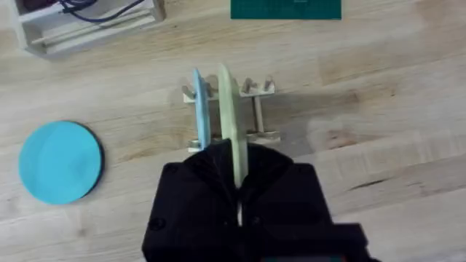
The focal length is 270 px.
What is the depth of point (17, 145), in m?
0.380
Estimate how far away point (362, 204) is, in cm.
36.9
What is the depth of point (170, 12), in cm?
39.1
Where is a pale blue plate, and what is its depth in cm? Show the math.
Location: (62, 153)
Edge pixels: (30, 192), (90, 132)
Apparent size = √((90 - 30)² + (192 - 132)²) = 85 px
Physical size ≈ 11.7 cm
Distance = focal length × physical size / apparent size = 270 × 11.7 / 85 = 37.2 cm
